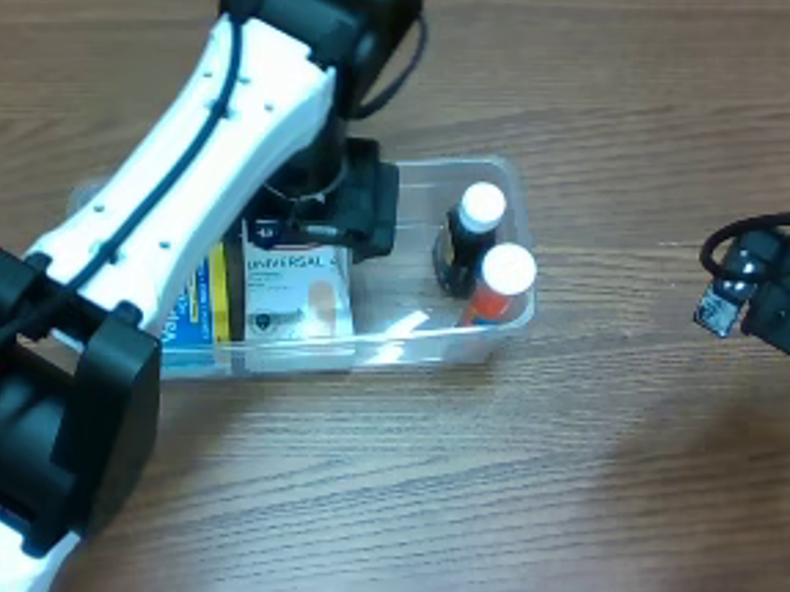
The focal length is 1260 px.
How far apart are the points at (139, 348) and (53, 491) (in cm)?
8.7
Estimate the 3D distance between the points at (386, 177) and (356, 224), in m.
0.061
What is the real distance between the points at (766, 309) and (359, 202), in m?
0.244
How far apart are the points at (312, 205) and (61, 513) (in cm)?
28.5
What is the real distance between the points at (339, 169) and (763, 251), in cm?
24.7
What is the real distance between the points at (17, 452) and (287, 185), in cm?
26.3
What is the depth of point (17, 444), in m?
0.554
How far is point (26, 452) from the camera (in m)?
0.553
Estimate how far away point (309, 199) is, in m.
0.760
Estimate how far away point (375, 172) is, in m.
0.791
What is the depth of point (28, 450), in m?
0.553
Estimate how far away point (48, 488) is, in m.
0.553
